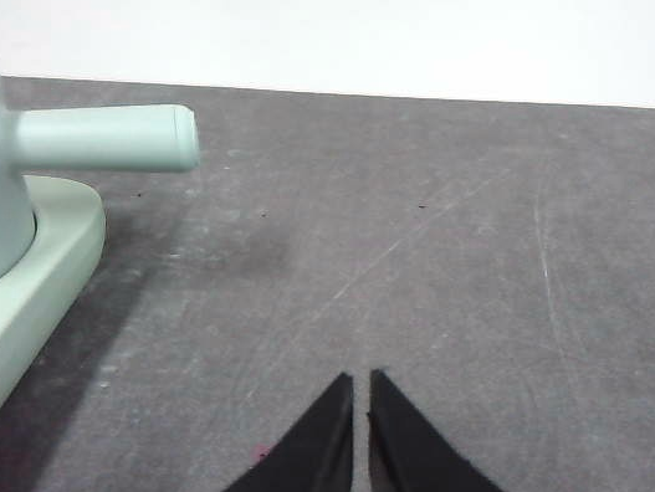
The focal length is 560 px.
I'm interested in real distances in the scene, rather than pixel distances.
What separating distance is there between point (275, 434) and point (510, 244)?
23.4 cm

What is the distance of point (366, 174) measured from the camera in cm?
50.1

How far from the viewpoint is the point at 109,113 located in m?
0.266

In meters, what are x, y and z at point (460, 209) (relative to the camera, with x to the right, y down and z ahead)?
(0.108, -0.030, 0.450)

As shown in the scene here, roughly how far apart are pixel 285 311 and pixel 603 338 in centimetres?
18.8

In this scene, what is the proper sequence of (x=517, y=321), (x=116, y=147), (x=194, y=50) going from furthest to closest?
(x=194, y=50)
(x=517, y=321)
(x=116, y=147)

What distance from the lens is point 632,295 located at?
356 mm

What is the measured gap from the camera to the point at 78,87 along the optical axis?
679 mm

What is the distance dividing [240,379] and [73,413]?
77 mm

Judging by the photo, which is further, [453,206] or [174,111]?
[453,206]

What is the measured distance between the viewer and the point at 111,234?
404 mm

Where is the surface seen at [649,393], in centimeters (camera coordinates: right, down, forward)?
(16.8, 7.7, 28.4)

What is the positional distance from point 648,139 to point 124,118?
561 mm

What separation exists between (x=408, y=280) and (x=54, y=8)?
0.566m

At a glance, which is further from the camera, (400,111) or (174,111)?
(400,111)

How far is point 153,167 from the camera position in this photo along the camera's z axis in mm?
267

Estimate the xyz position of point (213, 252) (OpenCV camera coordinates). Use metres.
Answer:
(-0.078, 0.005, 0.387)

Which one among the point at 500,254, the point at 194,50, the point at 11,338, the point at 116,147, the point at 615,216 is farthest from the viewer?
the point at 194,50

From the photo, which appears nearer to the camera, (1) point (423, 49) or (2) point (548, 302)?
(2) point (548, 302)

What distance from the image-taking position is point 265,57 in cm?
68.6

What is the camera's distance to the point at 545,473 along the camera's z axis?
24.2cm

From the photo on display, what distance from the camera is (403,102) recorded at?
26.81 inches

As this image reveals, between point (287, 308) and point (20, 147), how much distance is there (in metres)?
0.159
